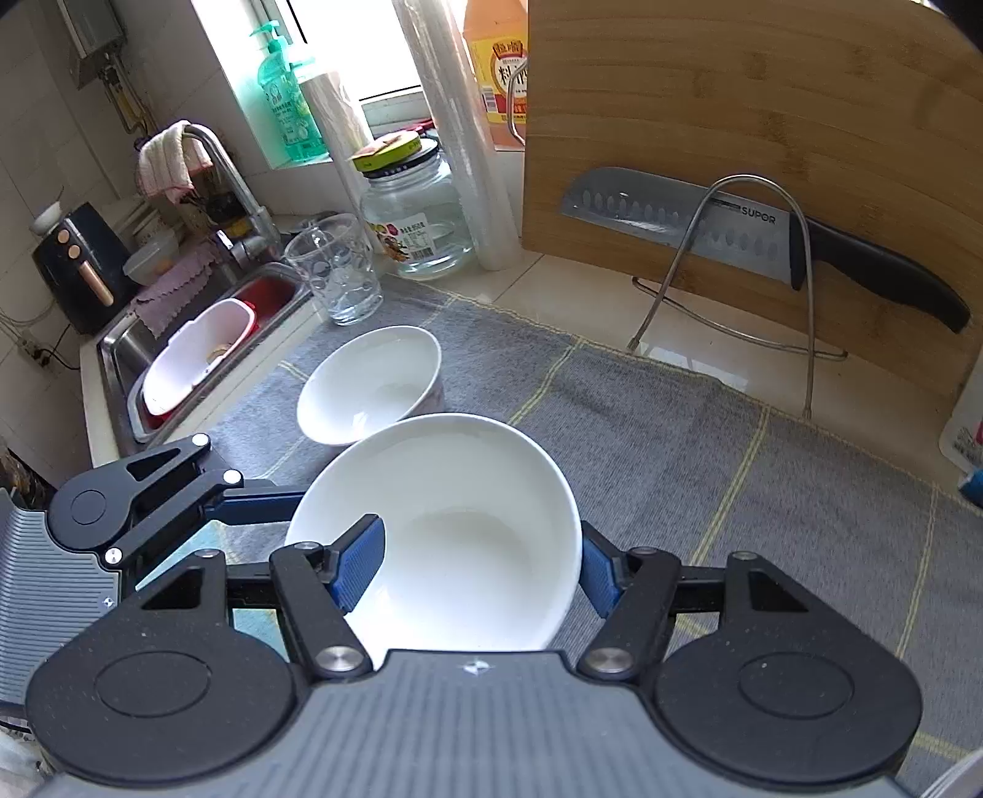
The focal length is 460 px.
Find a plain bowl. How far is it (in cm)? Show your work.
Location: (384, 378)
Edges: (296, 412), (441, 357)
Size in the image = sqrt((441 - 296)**2 + (412 - 357)**2) = 155 px
Physical size ~ 10.9 cm
Depth = focal length * physical size / size in the image = 460 * 10.9 / 155 = 32.3 cm
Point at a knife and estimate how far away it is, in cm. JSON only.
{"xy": [745, 234], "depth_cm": 22.4}
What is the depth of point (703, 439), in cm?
26.2
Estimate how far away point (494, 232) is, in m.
0.418
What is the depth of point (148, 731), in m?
0.034
